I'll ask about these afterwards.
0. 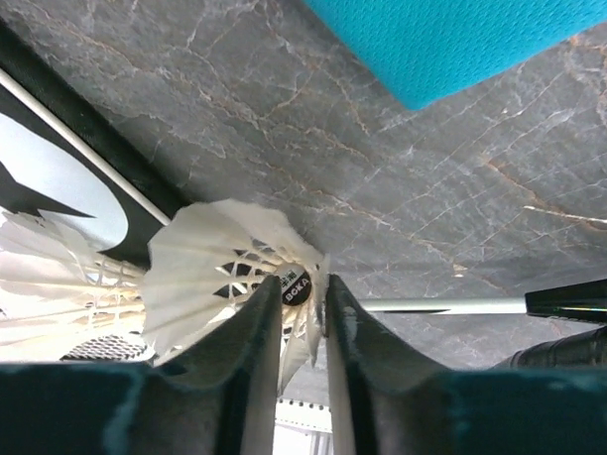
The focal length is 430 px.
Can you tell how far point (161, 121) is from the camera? Approximately 14 centimeters.
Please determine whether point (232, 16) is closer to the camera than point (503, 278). Yep.
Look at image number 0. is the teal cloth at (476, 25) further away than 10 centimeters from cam Nope.
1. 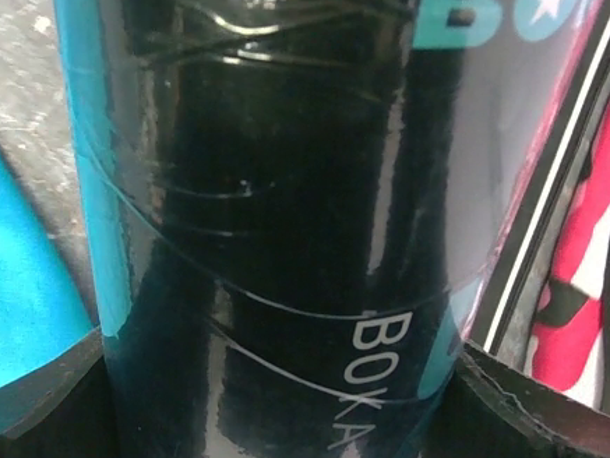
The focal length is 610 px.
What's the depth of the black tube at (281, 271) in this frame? Approximately 7 centimeters.
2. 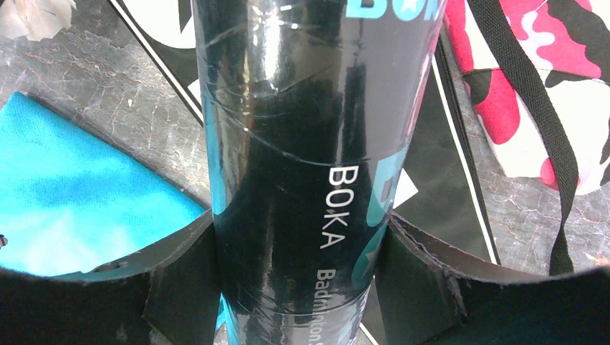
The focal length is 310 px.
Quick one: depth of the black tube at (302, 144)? Approximately 7 centimeters.
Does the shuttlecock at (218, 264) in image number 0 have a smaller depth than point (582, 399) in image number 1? Yep.
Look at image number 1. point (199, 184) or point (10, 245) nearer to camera Point (199, 184).
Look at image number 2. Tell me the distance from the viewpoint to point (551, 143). Approximately 22 centimeters.
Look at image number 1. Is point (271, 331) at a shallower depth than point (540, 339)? Yep.
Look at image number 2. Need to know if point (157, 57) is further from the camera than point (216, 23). Yep.
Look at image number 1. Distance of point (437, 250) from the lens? Approximately 8 centimeters.
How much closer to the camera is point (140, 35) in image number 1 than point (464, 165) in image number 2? 20 centimeters.
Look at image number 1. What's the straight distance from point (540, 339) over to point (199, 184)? Approximately 30 centimeters.
